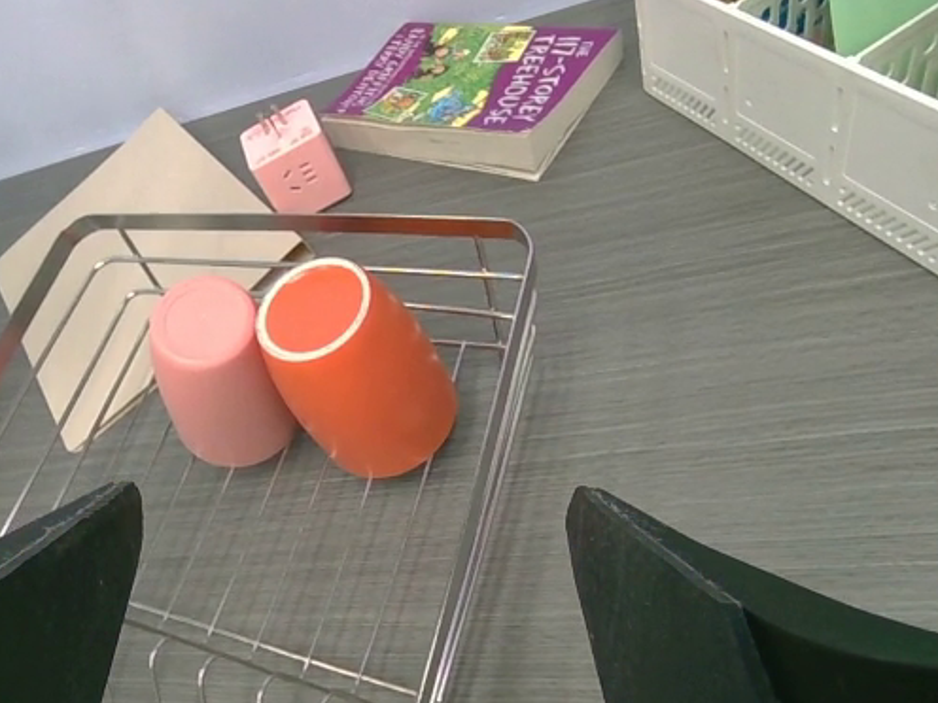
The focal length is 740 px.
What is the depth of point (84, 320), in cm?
62.1
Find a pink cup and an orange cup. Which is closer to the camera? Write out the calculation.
Pink cup: pixel (229, 414), depth: about 39.2 cm
Orange cup: pixel (358, 373), depth: about 33.5 cm
Compare the depths: 33.5 < 39.2
Closer: orange cup
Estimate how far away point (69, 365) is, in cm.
59.8
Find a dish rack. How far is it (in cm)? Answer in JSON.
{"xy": [288, 660], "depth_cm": 39.5}
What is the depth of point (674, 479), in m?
0.367
